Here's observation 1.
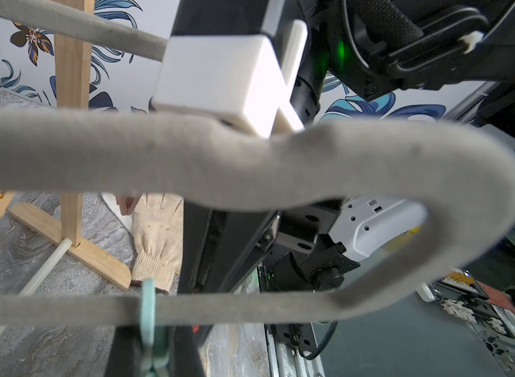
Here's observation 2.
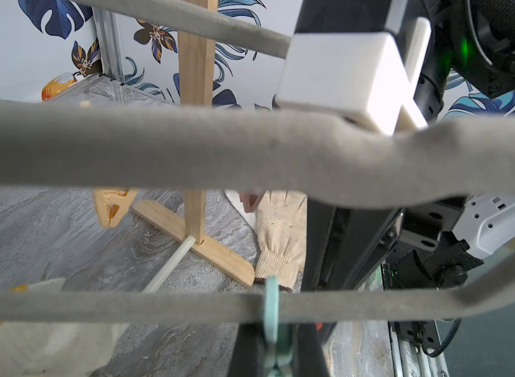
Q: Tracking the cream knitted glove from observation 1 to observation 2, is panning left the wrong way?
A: Yes
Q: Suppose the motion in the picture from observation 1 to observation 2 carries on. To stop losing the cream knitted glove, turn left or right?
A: Right
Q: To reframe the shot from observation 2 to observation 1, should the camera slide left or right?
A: Right
